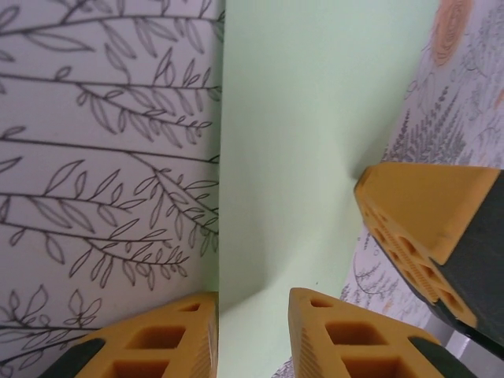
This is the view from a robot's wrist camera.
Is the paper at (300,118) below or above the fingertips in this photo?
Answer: Above.
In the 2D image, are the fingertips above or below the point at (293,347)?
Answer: Above.
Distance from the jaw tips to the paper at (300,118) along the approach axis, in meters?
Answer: 0.023 m.
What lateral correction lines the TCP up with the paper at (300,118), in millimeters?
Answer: Right by 13 mm.
